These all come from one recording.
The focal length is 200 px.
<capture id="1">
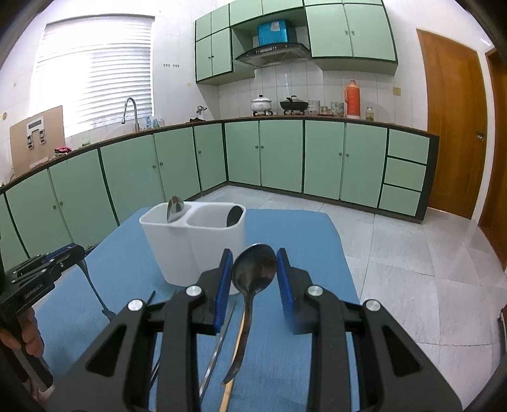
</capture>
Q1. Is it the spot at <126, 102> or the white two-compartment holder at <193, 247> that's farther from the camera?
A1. The spot at <126, 102>.

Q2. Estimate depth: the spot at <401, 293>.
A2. 72.9 cm.

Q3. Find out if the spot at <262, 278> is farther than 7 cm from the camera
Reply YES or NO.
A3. YES.

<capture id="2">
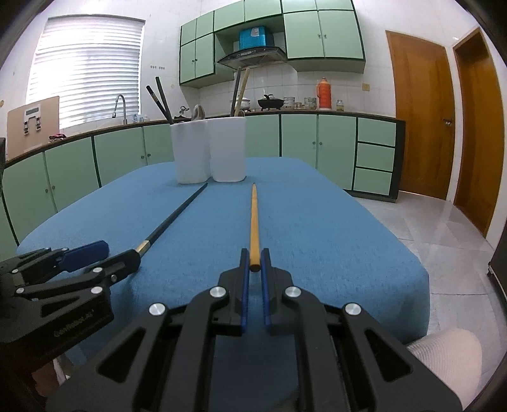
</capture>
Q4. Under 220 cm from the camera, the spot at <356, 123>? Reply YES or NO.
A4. YES.

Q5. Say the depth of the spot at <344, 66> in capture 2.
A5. 145.2 cm.

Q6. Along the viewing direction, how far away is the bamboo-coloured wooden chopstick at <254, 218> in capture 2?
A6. 18.6 cm.

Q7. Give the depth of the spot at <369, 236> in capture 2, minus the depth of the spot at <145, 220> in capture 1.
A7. -8.4 cm.

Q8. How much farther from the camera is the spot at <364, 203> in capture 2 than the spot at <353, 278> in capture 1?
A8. 63.9 cm.

